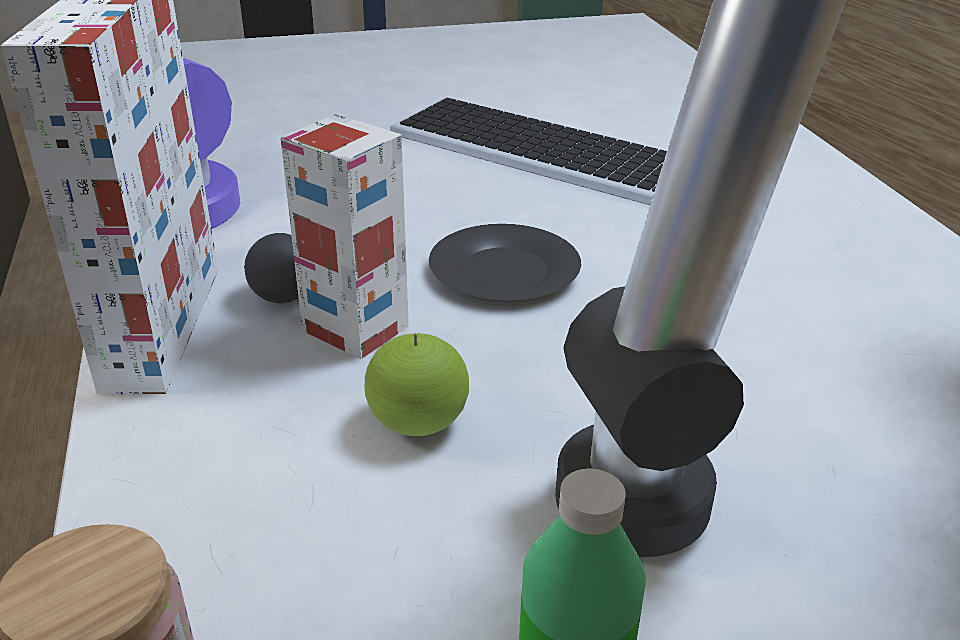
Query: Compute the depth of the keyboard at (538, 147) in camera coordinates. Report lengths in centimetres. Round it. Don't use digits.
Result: One hundred seventeen centimetres.
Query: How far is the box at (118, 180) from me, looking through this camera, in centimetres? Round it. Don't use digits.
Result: Sixty-seven centimetres.
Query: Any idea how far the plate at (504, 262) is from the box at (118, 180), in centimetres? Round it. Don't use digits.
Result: Forty-one centimetres.
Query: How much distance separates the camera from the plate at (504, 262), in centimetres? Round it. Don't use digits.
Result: Ninety-six centimetres.
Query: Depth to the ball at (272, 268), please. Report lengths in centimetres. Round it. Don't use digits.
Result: Eighty-five centimetres.
